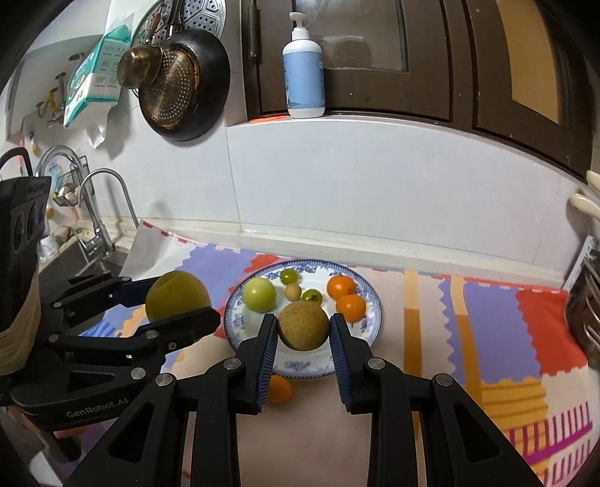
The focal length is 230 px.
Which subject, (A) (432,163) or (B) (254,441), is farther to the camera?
(A) (432,163)

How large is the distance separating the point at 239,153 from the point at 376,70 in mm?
271

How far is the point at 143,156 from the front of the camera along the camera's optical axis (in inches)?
16.12

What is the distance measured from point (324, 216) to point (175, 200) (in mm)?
340

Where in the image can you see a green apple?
(259,294)

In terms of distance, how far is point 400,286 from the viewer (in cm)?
34.6

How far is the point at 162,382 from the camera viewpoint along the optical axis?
0.06 meters

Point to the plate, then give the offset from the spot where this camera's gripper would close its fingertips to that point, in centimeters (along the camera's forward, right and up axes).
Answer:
[369, 321], offset (15.9, 8.7, -4.8)

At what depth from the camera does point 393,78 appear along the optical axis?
26.5 cm

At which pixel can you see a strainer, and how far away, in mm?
(180, 86), 255 mm

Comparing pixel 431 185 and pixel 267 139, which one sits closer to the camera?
pixel 431 185

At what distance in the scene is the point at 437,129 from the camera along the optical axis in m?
0.25

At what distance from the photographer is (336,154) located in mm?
311

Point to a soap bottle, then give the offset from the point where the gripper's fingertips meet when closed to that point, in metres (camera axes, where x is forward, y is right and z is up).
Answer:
[303, 75], offset (0.128, 0.000, 0.299)

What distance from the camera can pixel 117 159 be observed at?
1.436 ft

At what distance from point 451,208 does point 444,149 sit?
0.09 metres

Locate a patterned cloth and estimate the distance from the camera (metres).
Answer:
(487, 318), 0.270 metres

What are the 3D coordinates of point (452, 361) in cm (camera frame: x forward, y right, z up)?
(23.0, 19.2, -13.3)

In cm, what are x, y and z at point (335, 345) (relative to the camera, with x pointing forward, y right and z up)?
(9.9, 1.5, -4.0)

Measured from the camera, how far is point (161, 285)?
0.13 m

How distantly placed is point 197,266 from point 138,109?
0.40 m

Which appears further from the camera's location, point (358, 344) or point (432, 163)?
point (432, 163)

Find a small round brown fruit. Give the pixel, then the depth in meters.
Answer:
[303,327], 0.109 meters
